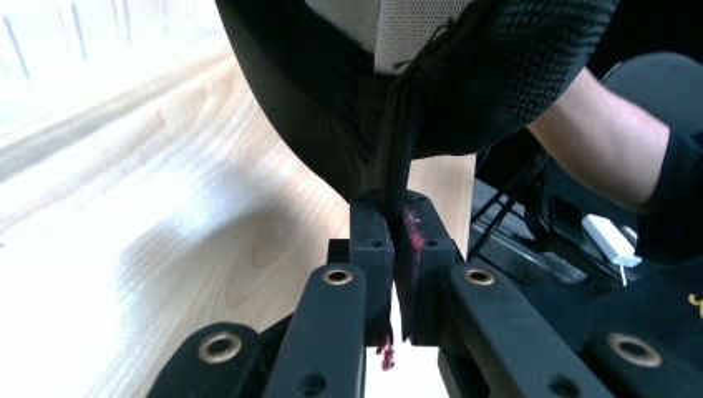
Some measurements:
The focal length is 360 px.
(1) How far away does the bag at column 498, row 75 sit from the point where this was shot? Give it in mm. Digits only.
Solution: 75
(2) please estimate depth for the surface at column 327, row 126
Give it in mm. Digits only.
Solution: 128
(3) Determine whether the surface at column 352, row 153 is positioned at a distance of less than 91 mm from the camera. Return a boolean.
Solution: false
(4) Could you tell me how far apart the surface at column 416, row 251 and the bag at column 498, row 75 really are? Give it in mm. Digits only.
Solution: 41
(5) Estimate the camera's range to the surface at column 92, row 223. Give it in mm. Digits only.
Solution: 199
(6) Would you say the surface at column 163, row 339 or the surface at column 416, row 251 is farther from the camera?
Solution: surface at column 163, row 339
